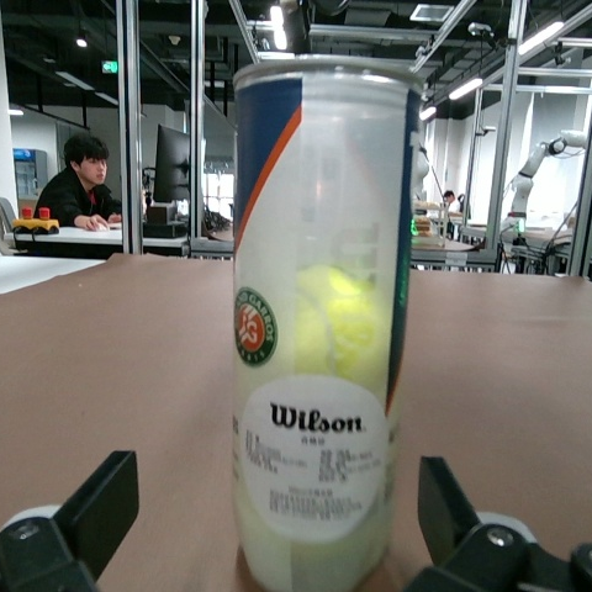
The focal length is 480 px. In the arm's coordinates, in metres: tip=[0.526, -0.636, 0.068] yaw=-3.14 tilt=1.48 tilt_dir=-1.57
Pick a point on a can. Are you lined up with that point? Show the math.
Can: pixel (327, 138)
Going straight down, the gripper lands: below the image
Error right in the image ≈ 0.013 m
Error up in the image ≈ 0.014 m
Image right, in the arm's axes = (cos(yaw), sin(yaw)) = (cos(-3.14), sin(-3.14)) = (-1.000, -0.002)
Image up, in the arm's axes = (-sin(yaw), cos(yaw)) = (0.002, -1.000)
Move = error right * image right + error up * image up = 0.013 * (-1.000, -0.002) + 0.014 * (0.002, -1.000) = (-0.013, -0.014) m
Goal = tip + move = (0.526, -0.636) + (-0.013, -0.014) = (0.513, -0.650) m
Distance to move = sqrt((-0.013)^2 + (-0.014)^2) = 0.019 m
Lined up (within 0.02 m)? 0.019 < 0.02, so yes
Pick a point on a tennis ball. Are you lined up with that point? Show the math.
Tennis ball: pixel (342, 327)
Going straight down, the gripper lands: below the image
Error right in the image ≈ 0.021 m
Error up in the image ≈ 0.018 m
Image right, in the arm's axes = (cos(yaw), sin(yaw)) = (cos(-3.14), sin(-3.14)) = (-1.000, -0.002)
Image up, in the arm's axes = (-sin(yaw), cos(yaw)) = (0.002, -1.000)
Move = error right * image right + error up * image up = 0.021 * (-1.000, -0.002) + 0.018 * (0.002, -1.000) = (-0.021, -0.018) m
Goal = tip + move = (0.526, -0.636) + (-0.021, -0.018) = (0.505, -0.654) m
Distance to move = sqrt((-0.021)^2 + (-0.018)^2) = 0.028 m
Lined up (within 0.02 m)? 0.028 >= 0.02, so no
